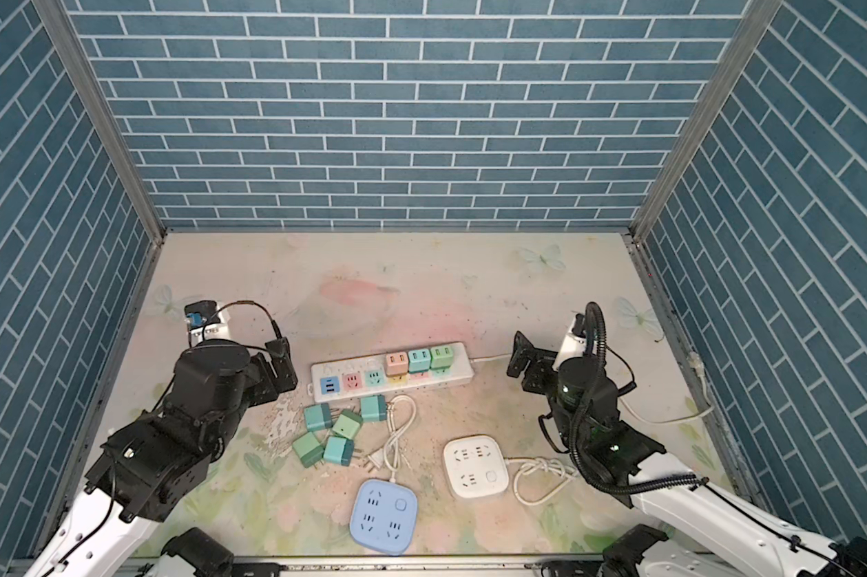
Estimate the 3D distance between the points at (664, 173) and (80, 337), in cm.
125.4
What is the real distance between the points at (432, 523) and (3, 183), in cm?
84.8
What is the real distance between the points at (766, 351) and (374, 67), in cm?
85.7
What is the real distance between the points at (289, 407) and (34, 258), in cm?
49.5
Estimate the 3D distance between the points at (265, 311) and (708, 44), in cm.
92.8
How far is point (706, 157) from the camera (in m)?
1.037
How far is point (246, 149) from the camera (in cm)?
109.8
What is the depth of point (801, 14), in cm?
80.7
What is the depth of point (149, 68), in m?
0.953
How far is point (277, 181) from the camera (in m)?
1.165
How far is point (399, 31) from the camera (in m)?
0.903
